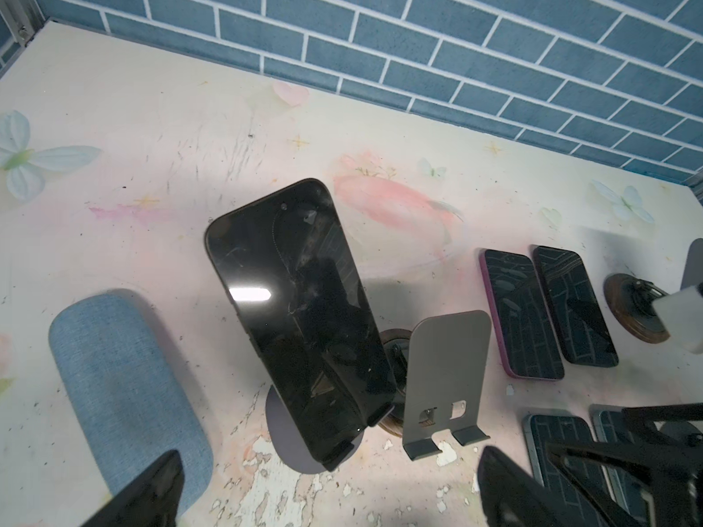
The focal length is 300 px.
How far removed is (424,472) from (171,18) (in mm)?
612

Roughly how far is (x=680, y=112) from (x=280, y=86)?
0.667 m

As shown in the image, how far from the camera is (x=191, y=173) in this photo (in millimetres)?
334

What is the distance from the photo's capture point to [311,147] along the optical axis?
411mm

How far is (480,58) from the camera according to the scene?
0.491 m

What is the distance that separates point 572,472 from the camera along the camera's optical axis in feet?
0.570

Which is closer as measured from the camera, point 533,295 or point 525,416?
point 525,416

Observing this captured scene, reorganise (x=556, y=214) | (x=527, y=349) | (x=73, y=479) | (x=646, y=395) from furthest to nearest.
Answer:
(x=556, y=214), (x=646, y=395), (x=527, y=349), (x=73, y=479)

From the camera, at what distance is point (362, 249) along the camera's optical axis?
0.350 meters

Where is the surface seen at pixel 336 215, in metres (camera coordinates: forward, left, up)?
(0.170, 0.010, 0.024)

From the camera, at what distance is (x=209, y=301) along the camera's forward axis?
0.880 ft

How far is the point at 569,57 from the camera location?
495 mm

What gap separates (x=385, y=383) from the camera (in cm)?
19.4

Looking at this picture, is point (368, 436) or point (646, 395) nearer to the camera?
point (368, 436)

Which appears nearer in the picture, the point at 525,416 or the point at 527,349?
the point at 525,416

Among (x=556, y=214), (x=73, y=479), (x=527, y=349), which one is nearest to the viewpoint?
(x=73, y=479)

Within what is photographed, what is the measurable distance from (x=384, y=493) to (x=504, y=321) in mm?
216

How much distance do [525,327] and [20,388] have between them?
0.470 m

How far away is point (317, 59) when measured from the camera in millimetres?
481

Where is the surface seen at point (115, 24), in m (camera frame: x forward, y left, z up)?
(0.430, 0.339, 0.320)

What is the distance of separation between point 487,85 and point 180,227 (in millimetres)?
509

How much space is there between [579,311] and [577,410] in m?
0.119

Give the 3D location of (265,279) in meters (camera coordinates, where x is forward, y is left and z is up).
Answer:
(0.148, 0.044, -0.008)
